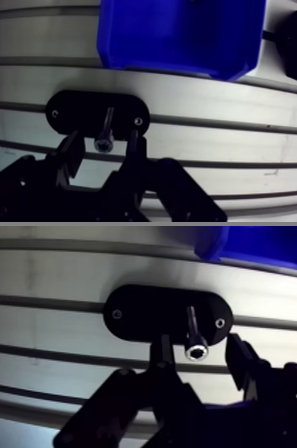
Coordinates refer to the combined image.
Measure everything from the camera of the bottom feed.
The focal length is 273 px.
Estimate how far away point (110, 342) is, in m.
0.231
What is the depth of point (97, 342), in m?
0.231
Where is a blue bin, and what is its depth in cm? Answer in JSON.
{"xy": [278, 226], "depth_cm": 19.3}
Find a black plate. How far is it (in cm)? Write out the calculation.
Pixel: (136, 313)
Endpoints: (102, 309), (232, 321)
Apparent size = √((232 − 102)² + (321 − 309)²) = 131 px
Physical size ≈ 10.5 cm
Distance from the camera = focal length × physical size ÷ apparent size = 273 × 10.5 ÷ 131 = 21.9 cm
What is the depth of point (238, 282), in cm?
21.4
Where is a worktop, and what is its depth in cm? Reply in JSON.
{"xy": [30, 275], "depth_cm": 20.8}
